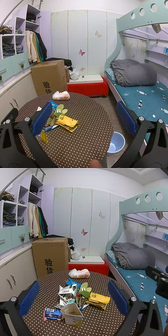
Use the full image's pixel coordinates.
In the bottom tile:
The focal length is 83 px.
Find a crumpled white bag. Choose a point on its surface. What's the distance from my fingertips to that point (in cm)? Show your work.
Where the fingertips would meet: pixel (73, 279), depth ≈ 13.1 cm
Crumpled white bag: pixel (79, 273), depth ≈ 48.6 cm
Forward = object depth − fingertip depth = 48.6 − 13.1 = 35.5 cm
Right of the fingertips ≈ 3.7 cm
Down from the fingertips ≈ 6.0 cm
Straight-line distance = √(forward² + right² + down²) = √(35.5² + 3.7² + 6.0²) = 36.2 cm
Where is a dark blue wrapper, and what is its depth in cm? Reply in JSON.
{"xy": [52, 314], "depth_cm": 24.6}
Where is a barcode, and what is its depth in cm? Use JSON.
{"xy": [65, 291], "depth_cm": 31.5}
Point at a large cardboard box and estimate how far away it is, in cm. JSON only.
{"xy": [50, 255], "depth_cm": 100.9}
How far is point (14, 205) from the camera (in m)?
0.64
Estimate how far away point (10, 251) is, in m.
0.69
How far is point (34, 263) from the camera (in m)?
1.06
